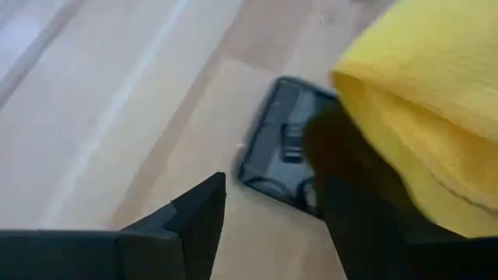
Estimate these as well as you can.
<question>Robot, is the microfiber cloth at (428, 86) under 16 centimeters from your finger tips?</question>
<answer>yep</answer>
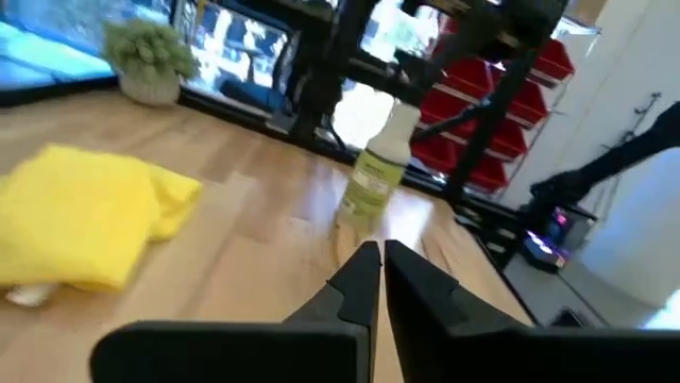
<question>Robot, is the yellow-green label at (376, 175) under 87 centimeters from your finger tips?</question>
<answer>yep</answer>
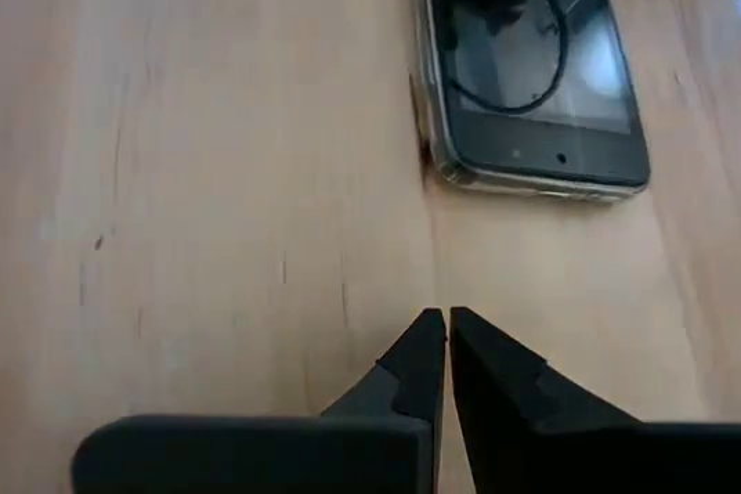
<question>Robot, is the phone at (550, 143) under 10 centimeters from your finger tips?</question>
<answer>yep</answer>
